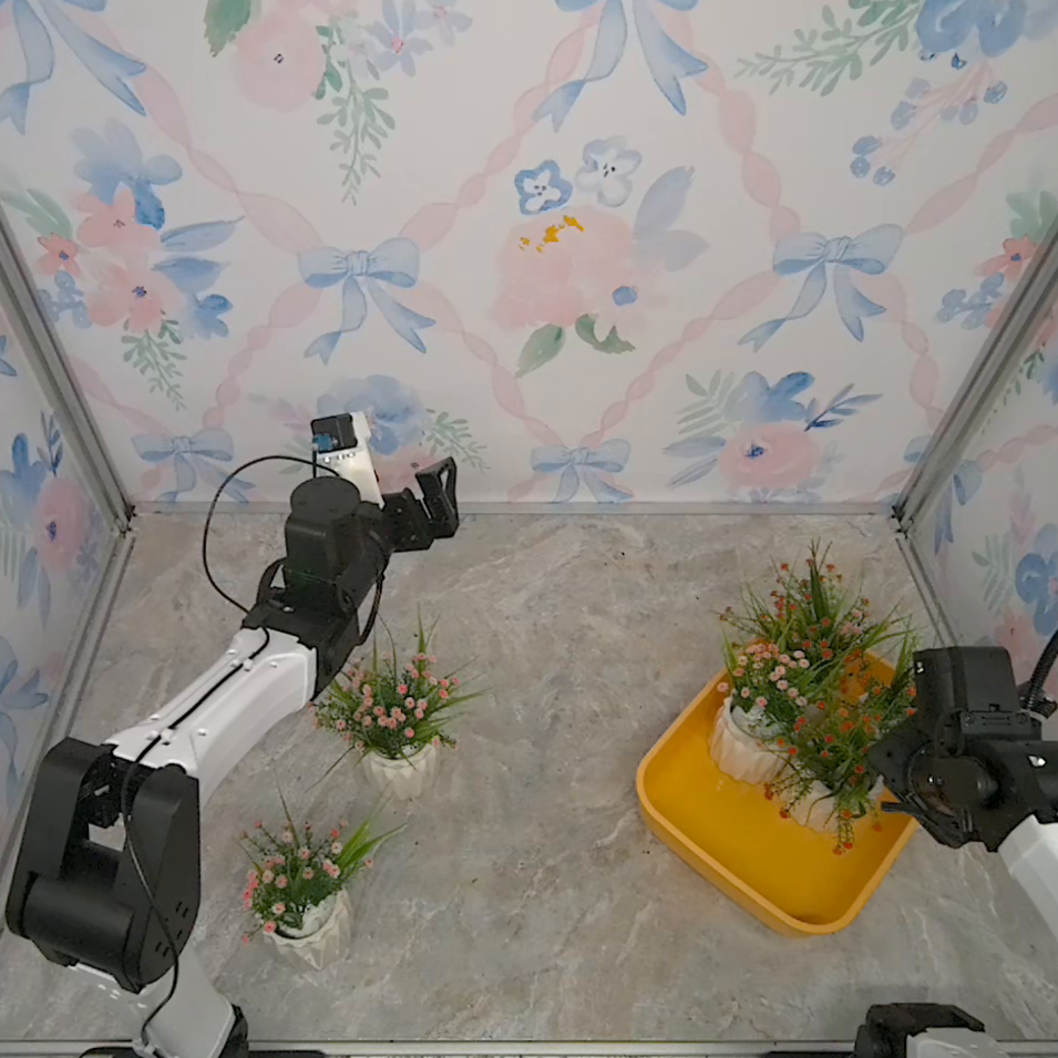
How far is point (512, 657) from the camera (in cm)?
106.8
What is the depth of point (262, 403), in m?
1.12
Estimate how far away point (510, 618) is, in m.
1.11
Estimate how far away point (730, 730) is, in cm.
91.2
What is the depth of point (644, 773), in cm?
88.4
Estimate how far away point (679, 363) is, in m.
1.08
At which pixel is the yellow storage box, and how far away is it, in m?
(762, 854), 0.824 m
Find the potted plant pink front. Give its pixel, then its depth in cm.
(290, 864), 74.6 cm
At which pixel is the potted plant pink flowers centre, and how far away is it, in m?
(390, 709), 0.841 m
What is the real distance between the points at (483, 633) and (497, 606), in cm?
4.9
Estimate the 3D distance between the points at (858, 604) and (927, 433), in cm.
40.1
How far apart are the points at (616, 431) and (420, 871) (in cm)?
64.5
